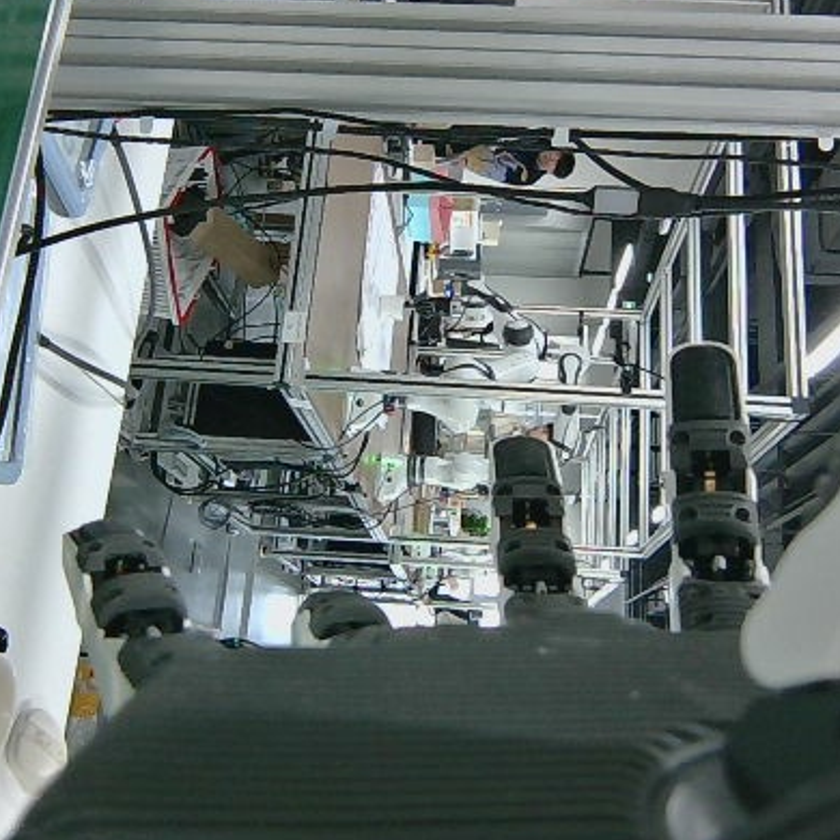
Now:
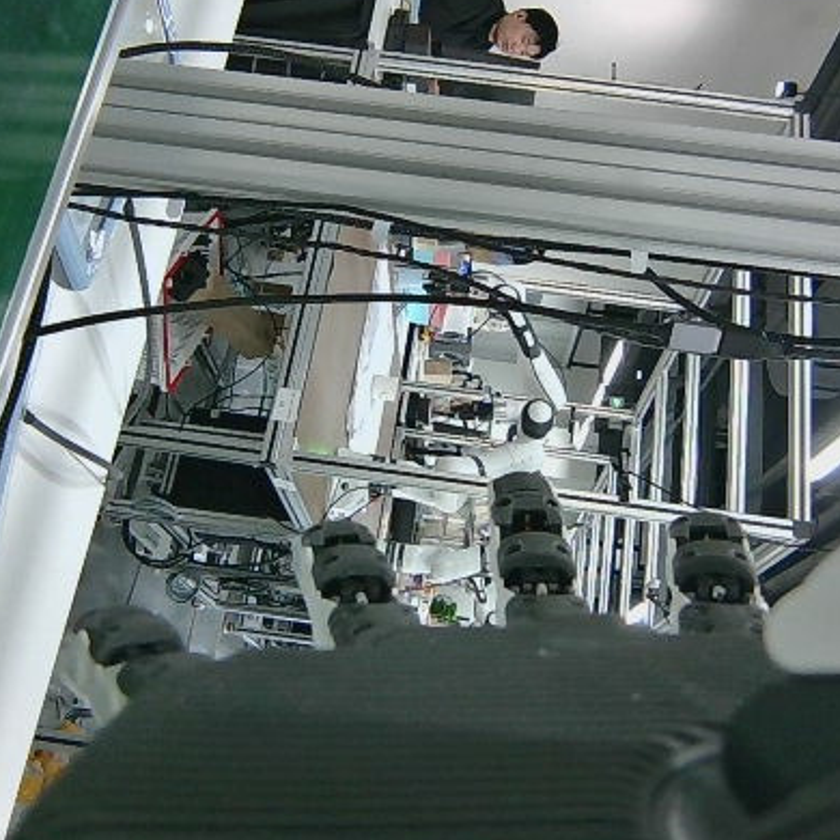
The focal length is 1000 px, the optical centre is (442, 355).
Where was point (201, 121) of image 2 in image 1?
[161, 43]
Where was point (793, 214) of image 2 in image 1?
[694, 81]
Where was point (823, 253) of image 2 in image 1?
[723, 113]
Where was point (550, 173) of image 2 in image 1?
[475, 62]
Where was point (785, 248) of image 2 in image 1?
[688, 113]
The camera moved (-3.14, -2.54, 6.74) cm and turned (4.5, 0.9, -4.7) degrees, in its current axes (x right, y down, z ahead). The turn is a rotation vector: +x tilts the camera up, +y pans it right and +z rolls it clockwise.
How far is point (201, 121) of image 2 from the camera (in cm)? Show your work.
Match in image 1: (161, 43)
Lens distortion: small
Without the rotation = (161, 43) rotated by (-4.5, -0.9, 4.7) degrees = (173, 104)
Disparity in x = 173 - 201 = -28 px
Pixels from centre = 173 - 442 = -269 px
Depth = (focal length * move right - pixels from centre * move ahead) / disparity = (1000 * (-3.14) - (-269) * 6.74) / (-28) = (-3140 - (-1813.06)) / (-28) = -1326.94 / (-28) = 47.4 cm
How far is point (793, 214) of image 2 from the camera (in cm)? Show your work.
Match in image 1: (694, 81)
Lens distortion: small
Without the rotation = (694, 81) rotated by (-4.5, -0.9, 4.7) degrees = (691, 185)
Disparity in x = 691 - 793 = -102 px
Pixels from centre = 691 - 442 = 249 px
Depth = (focal length * move right - pixels from centre * move ahead) / disparity = (1000 * (-3.14) - 249 * 6.74) / (-102) = (-3140 - 1678.26) / (-102) = -4818.26 / (-102) = 47.2 cm
